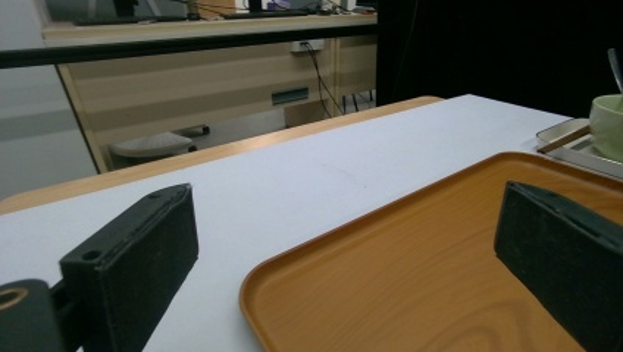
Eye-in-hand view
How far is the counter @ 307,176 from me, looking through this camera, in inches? 14.8 in from the camera.
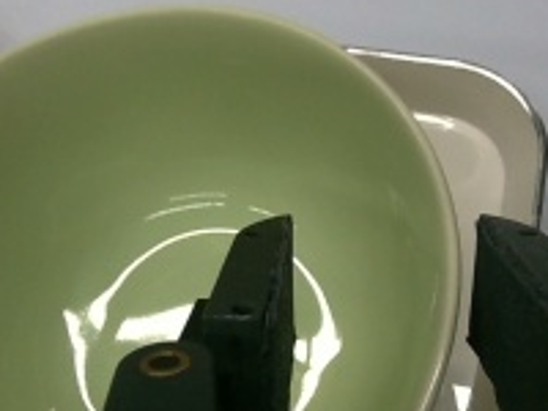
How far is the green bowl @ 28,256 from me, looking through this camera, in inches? 6.1 in from the camera.
